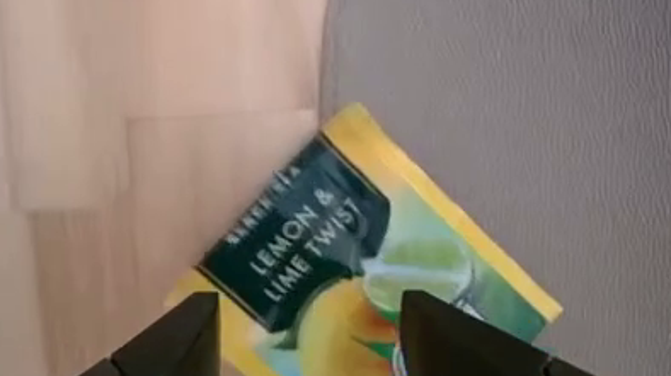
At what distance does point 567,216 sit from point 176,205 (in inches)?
3.93

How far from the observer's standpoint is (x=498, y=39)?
148 millimetres

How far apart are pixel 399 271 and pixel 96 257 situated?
0.237 feet

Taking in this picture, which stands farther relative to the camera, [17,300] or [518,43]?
[518,43]

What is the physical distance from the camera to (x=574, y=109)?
152mm

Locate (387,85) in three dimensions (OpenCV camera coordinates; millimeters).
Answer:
(12, -25, 141)

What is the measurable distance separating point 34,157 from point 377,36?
88 mm

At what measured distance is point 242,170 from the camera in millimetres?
132

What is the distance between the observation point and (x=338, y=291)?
0.130 meters

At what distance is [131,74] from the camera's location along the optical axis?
12.8 cm

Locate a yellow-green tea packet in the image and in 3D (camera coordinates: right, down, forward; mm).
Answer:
[361, 286], at (6, 23, 131)

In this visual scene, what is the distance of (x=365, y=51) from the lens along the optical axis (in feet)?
0.460

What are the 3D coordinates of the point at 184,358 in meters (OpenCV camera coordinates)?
(-0.021, 0.024, 0.074)

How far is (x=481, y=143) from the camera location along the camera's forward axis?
146 millimetres

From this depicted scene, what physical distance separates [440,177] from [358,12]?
0.046m

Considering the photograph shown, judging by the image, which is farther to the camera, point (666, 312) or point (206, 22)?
point (666, 312)

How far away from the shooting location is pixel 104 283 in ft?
0.406

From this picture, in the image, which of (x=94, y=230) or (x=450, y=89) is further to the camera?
(x=450, y=89)
